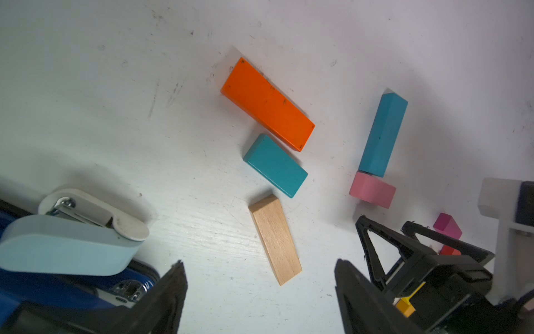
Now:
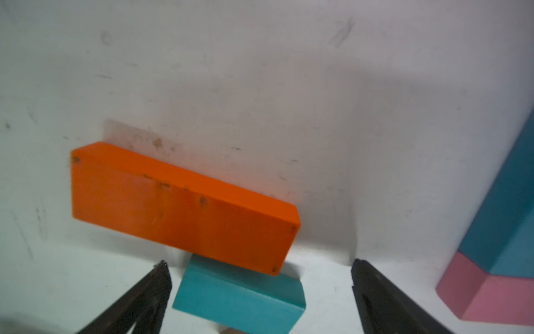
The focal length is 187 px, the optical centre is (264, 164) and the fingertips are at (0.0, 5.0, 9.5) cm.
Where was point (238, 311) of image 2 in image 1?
[279, 169]
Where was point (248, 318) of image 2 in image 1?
[282, 175]
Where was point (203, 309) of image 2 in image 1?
[262, 164]
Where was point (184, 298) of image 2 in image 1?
[254, 154]
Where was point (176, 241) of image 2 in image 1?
[265, 118]
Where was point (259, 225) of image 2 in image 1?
[301, 121]
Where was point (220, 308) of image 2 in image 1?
[271, 165]
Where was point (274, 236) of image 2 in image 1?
[305, 128]
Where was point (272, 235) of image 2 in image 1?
[304, 127]
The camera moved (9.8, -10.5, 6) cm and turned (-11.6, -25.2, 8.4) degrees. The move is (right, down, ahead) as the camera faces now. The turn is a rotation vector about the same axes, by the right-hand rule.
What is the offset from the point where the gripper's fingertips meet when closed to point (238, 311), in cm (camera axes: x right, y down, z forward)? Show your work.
Same point in image 1: (279, 169)
Lens distortion: small
Corrected for the turn = (279, 169) rotated by (11.6, 25.2, -8.4) degrees = (370, 119)
Disparity in y = 119 - 311 = -192 px
Pixels from centre = 119 - 164 = -45 px
Depth = (focal length * move down - pixels from centre * move ahead) / disparity = (187 * (-10.5) - (-45) * 6) / (-192) = (-1963.5 - (-270)) / (-192) = -1693.5 / (-192) = 8.8 cm
Right of the camera: about -1.2 cm
Down from the camera: about 6.5 cm
From the fingertips = (right, down, depth) - fingertips = (-1.2, 6.5, 8.8) - (0.0, 5.0, 9.5) = (-1.2, 1.5, -0.7) cm
Would the fingertips close on that exact spot? yes
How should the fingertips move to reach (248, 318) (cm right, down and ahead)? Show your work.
Same point in image 1: (282, 175)
Lens distortion: small
Corrected for the turn = (282, 175) rotated by (11.6, 25.2, -8.4) degrees = (374, 125)
Disparity in y = 125 - 318 = -193 px
Pixels from centre = 125 - 164 = -39 px
Depth = (focal length * move down - pixels from centre * move ahead) / disparity = (187 * (-10.5) - (-39) * 6) / (-193) = (-1963.5 - (-234)) / (-193) = -1729.5 / (-193) = 9.0 cm
Right of the camera: about -0.8 cm
Down from the camera: about 6.9 cm
From the fingertips = (right, down, depth) - fingertips = (-0.8, 6.9, 9.0) - (0.0, 5.0, 9.5) = (-0.8, 1.9, -0.5) cm
Would the fingertips close on that exact spot? maybe
